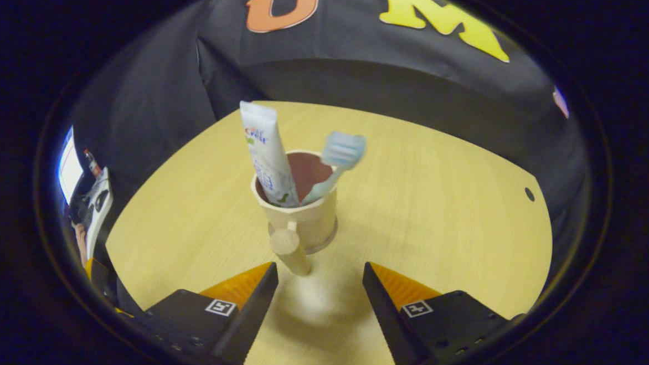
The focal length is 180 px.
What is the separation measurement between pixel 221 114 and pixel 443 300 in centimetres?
93.0

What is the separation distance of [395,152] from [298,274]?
31.4cm

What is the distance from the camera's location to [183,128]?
46.1 centimetres

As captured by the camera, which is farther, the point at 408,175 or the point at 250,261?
the point at 408,175

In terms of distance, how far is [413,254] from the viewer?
19.8 centimetres

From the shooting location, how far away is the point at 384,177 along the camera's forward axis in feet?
0.967

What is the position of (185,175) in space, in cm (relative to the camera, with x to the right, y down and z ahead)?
(-30.4, -2.2, 30.3)

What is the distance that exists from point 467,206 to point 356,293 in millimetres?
262

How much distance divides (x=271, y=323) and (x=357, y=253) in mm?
149

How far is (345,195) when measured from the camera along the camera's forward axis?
269 millimetres

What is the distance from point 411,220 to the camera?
0.768 feet

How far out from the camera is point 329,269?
0.626 ft

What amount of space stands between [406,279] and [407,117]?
18.68 inches

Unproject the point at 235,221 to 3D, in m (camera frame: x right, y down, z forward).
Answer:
(-0.133, 0.065, 0.235)

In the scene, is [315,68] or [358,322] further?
[315,68]

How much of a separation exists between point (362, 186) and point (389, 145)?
0.504 feet

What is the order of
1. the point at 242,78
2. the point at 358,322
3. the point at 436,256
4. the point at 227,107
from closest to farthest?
the point at 358,322, the point at 436,256, the point at 242,78, the point at 227,107

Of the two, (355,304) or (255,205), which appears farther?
(255,205)

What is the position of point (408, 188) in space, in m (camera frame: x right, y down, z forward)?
(0.144, 0.009, 0.279)

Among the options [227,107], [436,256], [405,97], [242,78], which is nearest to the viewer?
[436,256]

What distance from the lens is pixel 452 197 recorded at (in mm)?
266

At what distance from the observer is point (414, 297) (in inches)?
3.06

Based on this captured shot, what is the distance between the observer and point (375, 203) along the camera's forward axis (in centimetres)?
25.7
